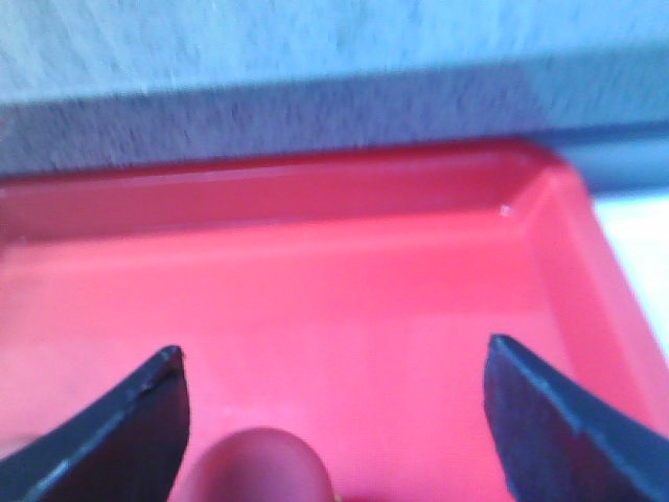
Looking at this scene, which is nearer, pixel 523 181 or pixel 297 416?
pixel 297 416

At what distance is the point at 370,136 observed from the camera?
235mm

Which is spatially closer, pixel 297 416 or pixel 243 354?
pixel 297 416

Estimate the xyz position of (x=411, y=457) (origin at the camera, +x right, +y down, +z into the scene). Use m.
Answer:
(0.030, 0.083, 0.197)

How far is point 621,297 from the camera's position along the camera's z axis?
0.663 ft

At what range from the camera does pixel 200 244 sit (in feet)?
0.894

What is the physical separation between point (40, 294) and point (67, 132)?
0.280 ft

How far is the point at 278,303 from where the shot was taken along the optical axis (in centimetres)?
24.5

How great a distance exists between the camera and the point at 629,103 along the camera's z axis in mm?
226

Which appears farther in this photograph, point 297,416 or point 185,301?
point 185,301

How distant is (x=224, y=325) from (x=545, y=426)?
176 mm

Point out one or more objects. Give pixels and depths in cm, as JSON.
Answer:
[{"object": "bright red flat tray", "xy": [366, 272], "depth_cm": 25.4}, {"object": "round red button cap", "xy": [262, 464], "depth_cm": 12.6}]

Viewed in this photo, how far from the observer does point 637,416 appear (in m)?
0.178

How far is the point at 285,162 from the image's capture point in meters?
0.251

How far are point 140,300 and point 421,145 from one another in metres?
0.156

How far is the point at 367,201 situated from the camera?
10.56 inches

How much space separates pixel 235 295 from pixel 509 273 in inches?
5.23

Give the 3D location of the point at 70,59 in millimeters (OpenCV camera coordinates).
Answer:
(-104, -72, 208)
